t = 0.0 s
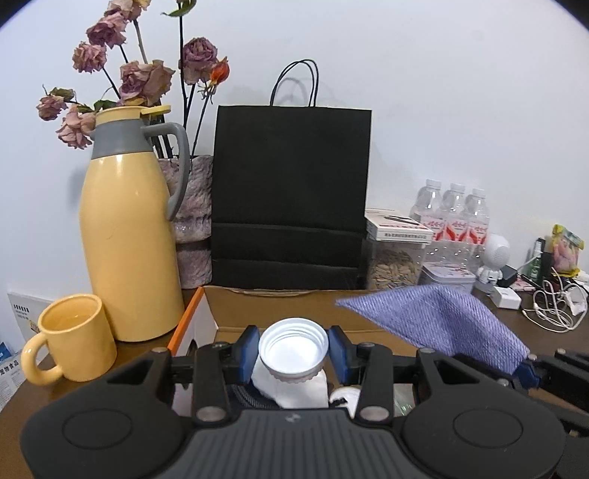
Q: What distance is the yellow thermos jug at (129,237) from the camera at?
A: 0.295 meters.
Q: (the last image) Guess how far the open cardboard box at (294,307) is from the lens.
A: 0.364 meters.
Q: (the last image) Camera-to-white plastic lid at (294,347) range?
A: 0.139 meters.
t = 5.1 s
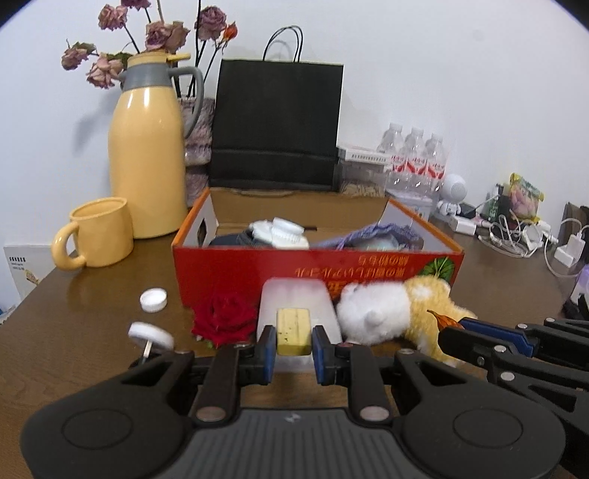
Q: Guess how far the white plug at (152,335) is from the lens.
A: 0.181 meters.
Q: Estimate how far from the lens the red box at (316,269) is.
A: 0.268 meters.
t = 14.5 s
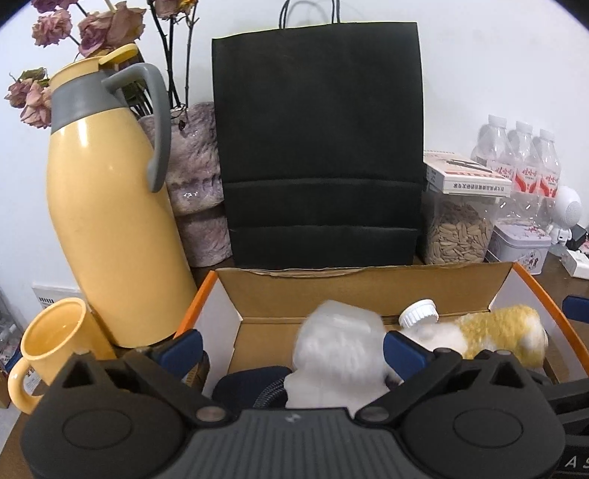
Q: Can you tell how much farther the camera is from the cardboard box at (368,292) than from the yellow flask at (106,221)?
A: 0.050 meters.
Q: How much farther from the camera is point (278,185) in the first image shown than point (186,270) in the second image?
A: 0.188 meters.
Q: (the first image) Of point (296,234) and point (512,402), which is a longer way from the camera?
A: Point (296,234).
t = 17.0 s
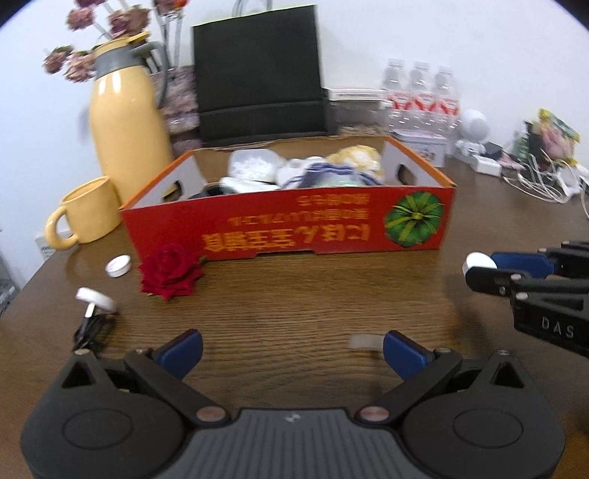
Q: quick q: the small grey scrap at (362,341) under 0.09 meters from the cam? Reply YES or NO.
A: NO.
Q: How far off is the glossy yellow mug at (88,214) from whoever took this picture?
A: 0.330 meters.
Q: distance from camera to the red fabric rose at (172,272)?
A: 0.222 meters.
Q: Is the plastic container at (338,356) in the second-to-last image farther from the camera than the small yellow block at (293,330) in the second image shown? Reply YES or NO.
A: YES.
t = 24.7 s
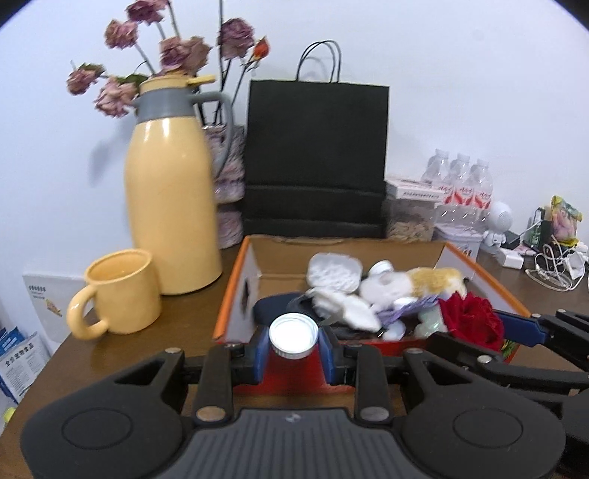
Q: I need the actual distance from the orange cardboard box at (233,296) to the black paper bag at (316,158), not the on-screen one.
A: 0.311 meters.
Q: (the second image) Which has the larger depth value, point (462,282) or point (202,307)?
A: Point (462,282).
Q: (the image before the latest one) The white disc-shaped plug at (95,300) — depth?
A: 0.186 meters.
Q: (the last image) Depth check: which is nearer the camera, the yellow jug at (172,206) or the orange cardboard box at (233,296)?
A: The orange cardboard box.
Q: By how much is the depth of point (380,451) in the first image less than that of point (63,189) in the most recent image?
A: 0.551 meters.
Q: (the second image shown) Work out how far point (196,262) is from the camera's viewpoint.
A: 0.249 meters.
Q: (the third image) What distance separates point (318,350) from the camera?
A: 0.183 meters.
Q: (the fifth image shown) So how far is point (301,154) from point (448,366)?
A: 0.449 meters.
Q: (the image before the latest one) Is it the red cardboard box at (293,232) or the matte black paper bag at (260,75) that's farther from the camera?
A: The matte black paper bag.
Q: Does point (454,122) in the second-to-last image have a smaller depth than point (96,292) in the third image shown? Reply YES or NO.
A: NO.
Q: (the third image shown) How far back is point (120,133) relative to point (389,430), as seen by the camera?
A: 0.161 meters.
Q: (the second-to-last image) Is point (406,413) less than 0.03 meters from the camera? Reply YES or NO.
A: NO.
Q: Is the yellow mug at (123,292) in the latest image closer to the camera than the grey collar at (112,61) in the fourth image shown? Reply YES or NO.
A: YES.
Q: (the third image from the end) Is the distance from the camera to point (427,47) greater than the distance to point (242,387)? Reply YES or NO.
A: YES.
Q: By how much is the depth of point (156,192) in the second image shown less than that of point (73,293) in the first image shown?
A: 0.217 meters.
